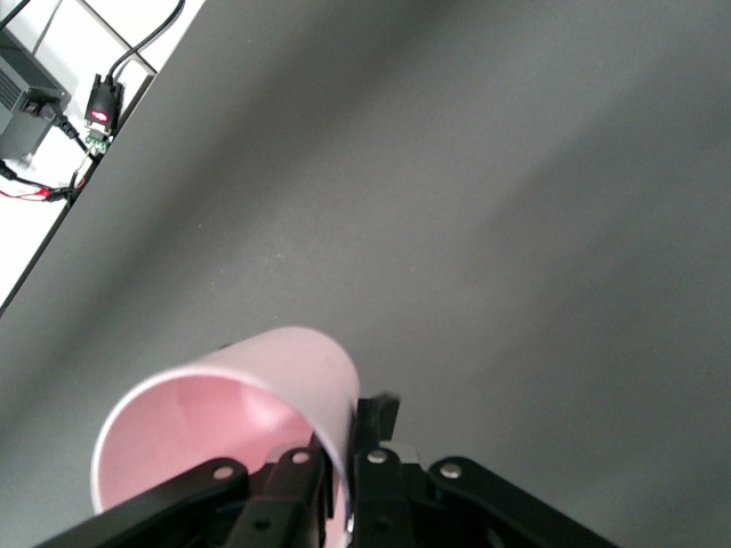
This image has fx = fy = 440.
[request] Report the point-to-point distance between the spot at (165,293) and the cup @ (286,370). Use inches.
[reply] about 18.3 inches
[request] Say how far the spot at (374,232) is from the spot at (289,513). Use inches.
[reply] about 16.3 inches
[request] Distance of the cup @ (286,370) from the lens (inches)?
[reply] about 6.2 inches
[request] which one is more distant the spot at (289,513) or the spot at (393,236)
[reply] the spot at (393,236)
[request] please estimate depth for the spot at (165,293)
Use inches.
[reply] about 22.1 inches
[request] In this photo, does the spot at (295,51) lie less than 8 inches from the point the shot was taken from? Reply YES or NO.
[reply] NO
